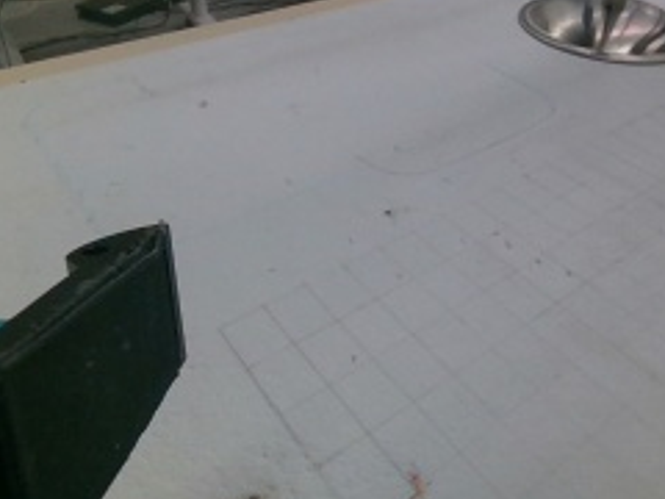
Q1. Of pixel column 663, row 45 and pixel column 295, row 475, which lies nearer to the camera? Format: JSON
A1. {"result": "pixel column 295, row 475"}

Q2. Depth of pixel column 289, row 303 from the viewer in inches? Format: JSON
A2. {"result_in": 10.1}

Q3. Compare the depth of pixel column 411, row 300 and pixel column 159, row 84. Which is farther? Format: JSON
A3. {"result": "pixel column 159, row 84"}

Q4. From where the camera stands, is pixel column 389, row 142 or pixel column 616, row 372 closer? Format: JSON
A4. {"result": "pixel column 616, row 372"}

